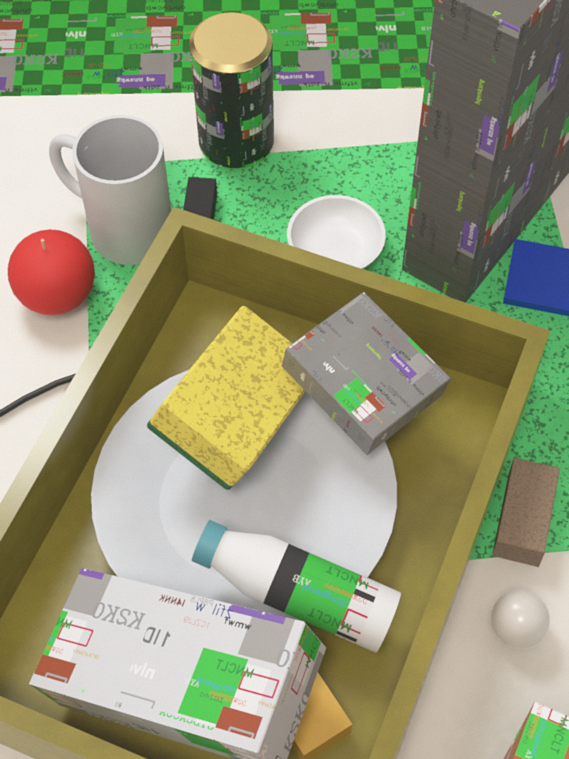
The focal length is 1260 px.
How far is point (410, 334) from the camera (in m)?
0.959
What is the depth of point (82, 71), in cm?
207.0
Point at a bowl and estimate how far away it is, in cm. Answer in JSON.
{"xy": [338, 230], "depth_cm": 104.7}
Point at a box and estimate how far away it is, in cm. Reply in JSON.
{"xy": [181, 666], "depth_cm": 77.1}
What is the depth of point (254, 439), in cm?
86.3
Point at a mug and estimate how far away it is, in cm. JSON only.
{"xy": [120, 203], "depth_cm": 96.7}
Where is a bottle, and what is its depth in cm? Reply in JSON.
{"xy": [300, 584], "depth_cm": 81.4}
